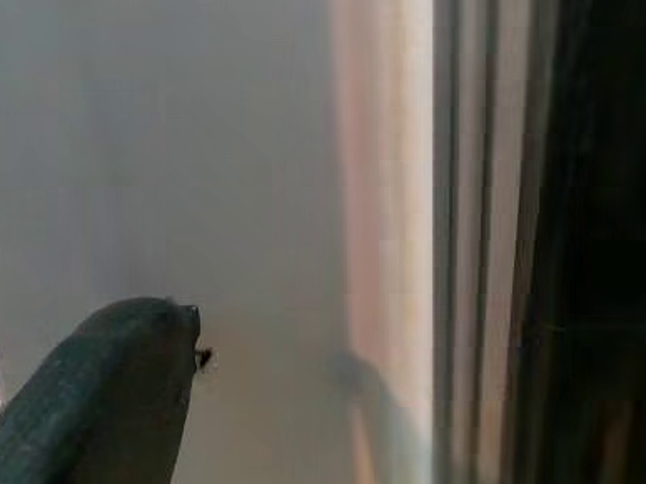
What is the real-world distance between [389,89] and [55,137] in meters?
0.046

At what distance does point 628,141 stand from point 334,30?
42 mm

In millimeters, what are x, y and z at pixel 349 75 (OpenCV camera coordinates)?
(4, -24, 98)

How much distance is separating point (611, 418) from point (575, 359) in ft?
0.055

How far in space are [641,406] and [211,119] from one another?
72mm

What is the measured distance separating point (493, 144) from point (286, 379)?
52mm

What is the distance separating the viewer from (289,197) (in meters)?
0.101

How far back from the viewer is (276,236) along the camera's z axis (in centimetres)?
10.3

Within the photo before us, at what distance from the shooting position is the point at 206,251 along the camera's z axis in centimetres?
10.4

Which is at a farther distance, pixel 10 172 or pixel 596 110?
pixel 10 172

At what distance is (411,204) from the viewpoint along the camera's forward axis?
92 mm

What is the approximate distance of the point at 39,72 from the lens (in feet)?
0.297

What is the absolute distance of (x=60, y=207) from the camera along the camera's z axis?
0.097 meters

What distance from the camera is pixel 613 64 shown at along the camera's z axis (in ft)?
0.214

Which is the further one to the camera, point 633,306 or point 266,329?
point 266,329

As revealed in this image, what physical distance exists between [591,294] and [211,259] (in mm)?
56

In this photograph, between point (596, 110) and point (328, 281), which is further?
point (328, 281)

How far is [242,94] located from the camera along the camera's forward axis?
9.3cm

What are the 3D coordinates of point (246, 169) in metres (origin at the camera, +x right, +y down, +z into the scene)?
(-0.011, -0.010, 0.097)

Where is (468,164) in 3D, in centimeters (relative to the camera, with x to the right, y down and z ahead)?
(1.8, -1.0, 8.2)

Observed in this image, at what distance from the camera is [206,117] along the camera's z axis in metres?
0.094
